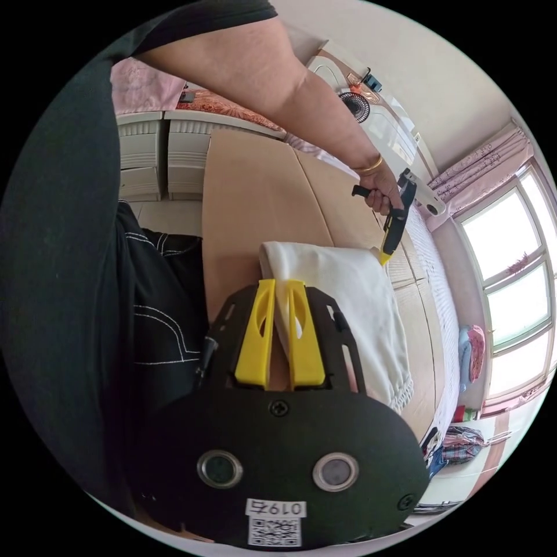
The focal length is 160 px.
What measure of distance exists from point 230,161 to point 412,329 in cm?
97.3

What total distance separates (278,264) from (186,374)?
0.237m

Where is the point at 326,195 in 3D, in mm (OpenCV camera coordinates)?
(181, -335, 571)

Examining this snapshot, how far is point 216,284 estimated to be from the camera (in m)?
0.283

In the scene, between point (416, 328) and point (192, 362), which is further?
point (416, 328)

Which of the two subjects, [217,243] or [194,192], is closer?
[217,243]

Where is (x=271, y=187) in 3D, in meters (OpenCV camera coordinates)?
(-0.024, -0.281, 0.441)

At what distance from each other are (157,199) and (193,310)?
138.9 centimetres

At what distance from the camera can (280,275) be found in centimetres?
26.8

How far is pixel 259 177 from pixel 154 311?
44.6 cm

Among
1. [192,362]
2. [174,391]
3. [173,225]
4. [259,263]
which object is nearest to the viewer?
[174,391]

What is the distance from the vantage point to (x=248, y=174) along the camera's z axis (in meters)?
0.418

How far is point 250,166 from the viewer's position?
1.435 ft

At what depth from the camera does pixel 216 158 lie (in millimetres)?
387

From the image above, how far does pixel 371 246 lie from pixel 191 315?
0.658 meters

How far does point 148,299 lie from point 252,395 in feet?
0.749

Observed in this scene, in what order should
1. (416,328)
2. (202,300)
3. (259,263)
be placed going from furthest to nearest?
(416,328) > (259,263) > (202,300)

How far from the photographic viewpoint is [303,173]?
0.557m

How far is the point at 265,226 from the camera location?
0.378 metres

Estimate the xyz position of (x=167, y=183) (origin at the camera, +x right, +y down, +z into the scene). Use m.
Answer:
(-0.969, -0.843, 1.050)

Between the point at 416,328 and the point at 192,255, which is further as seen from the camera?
the point at 416,328

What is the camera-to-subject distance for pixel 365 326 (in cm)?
31.6

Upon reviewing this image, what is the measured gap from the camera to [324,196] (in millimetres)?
558
